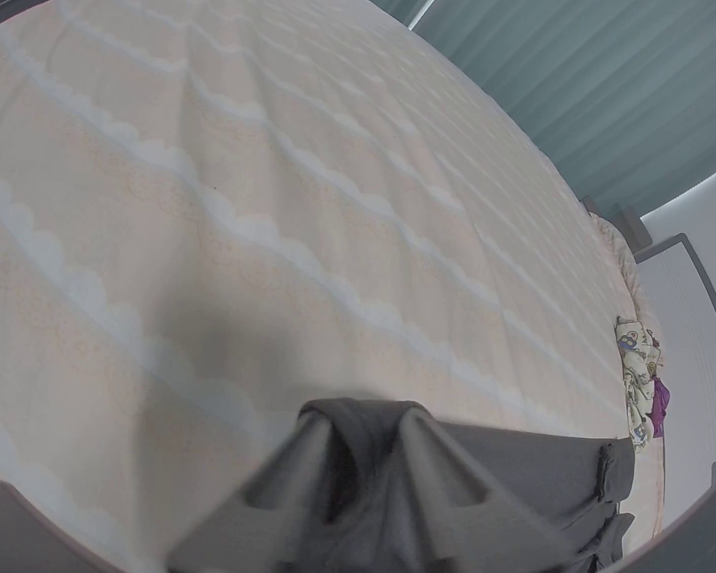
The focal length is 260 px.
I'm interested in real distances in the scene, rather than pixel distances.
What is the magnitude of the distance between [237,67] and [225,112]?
0.076 meters

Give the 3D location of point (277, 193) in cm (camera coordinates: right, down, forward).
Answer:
(-4.9, -5.6, 15.0)

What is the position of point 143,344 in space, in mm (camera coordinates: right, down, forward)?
(-87, 24, 88)

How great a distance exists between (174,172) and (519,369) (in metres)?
0.299

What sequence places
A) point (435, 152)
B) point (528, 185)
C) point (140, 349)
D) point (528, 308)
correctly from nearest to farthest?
1. point (140, 349)
2. point (528, 308)
3. point (435, 152)
4. point (528, 185)

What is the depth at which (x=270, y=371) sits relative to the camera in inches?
4.43

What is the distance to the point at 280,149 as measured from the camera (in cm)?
16.4

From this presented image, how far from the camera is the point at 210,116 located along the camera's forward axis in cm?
14.4

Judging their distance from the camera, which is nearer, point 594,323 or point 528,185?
point 594,323

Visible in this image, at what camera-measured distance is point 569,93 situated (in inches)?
35.18

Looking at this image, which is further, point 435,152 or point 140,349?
point 435,152

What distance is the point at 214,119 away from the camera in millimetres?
145

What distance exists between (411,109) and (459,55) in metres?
1.185

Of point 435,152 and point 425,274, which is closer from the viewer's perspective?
point 425,274

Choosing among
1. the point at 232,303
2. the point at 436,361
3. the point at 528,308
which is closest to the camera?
the point at 232,303

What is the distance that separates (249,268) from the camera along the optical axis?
12.5 cm

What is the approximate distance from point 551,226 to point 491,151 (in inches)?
7.82

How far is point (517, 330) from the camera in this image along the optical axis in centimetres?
23.2

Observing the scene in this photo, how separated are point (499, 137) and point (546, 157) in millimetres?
638

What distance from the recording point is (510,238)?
0.994 ft

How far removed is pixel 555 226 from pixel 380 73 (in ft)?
1.541

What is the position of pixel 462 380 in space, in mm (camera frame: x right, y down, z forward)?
(73, 66, 171)

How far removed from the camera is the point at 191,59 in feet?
0.505
